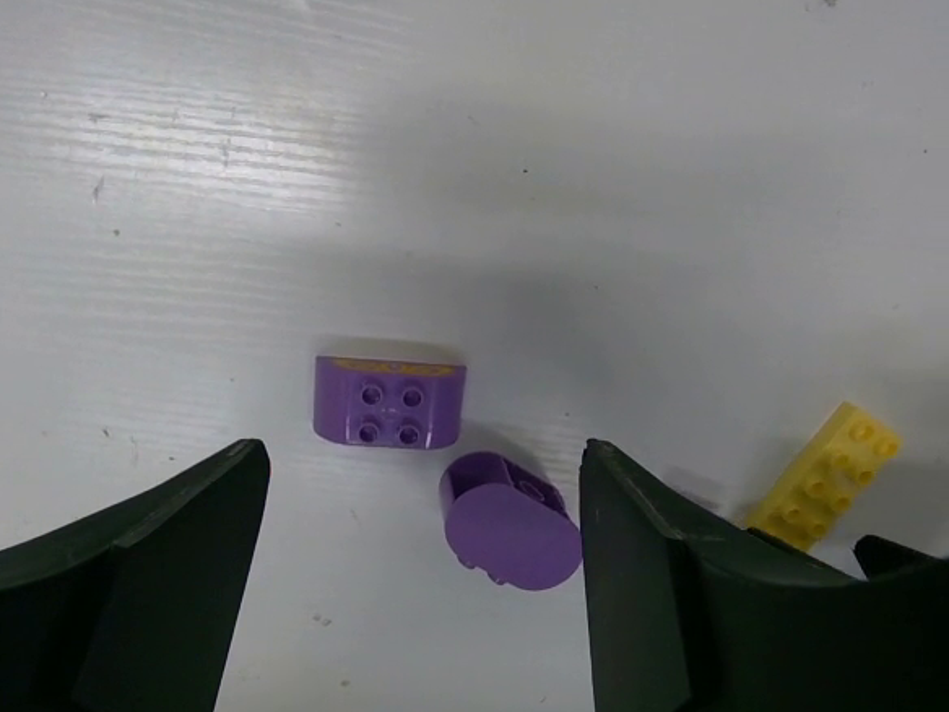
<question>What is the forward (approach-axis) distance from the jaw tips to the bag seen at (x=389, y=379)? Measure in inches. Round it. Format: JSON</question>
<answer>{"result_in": null}</answer>
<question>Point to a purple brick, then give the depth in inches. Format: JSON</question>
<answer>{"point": [389, 400], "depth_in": 10}</answer>
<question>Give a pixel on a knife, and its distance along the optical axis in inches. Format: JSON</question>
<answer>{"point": null, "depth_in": null}</answer>
